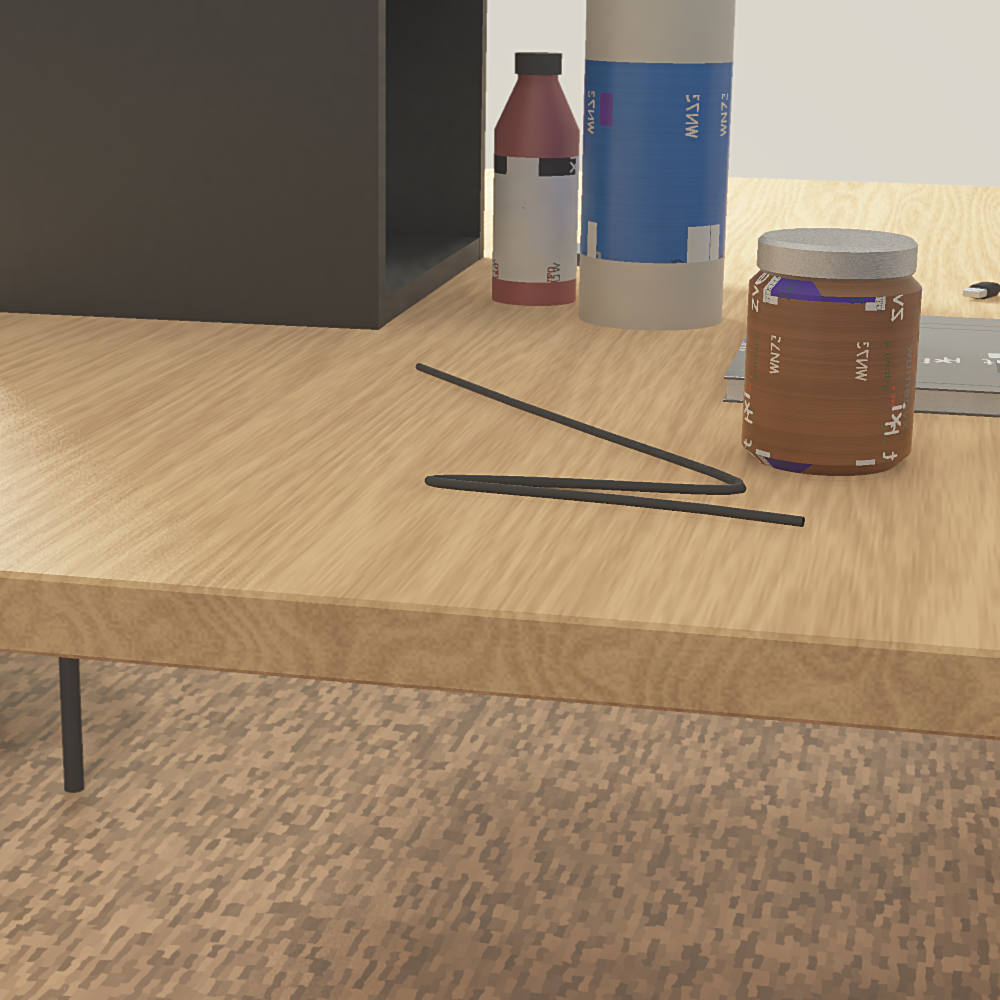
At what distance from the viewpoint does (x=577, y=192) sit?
1268mm

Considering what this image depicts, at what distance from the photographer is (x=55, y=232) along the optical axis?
1195 mm

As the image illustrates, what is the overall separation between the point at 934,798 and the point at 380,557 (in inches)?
88.08

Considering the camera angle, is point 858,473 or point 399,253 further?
point 399,253

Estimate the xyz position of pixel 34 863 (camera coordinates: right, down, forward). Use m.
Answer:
(-0.598, 0.467, 2.571)

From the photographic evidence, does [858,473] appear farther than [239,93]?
No

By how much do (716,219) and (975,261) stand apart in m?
0.388

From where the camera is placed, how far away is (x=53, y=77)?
3.843ft

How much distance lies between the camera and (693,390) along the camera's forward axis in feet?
3.330

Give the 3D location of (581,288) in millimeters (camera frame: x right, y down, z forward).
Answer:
(49, -128, 1214)

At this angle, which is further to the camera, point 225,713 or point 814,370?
point 225,713

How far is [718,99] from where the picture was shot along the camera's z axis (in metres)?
1.166

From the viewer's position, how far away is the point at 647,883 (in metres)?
2.540

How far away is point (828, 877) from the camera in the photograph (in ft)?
8.415

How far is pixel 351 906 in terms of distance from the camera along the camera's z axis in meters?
2.466

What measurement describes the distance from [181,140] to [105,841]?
1.648 metres

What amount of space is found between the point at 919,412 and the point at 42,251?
0.541 meters
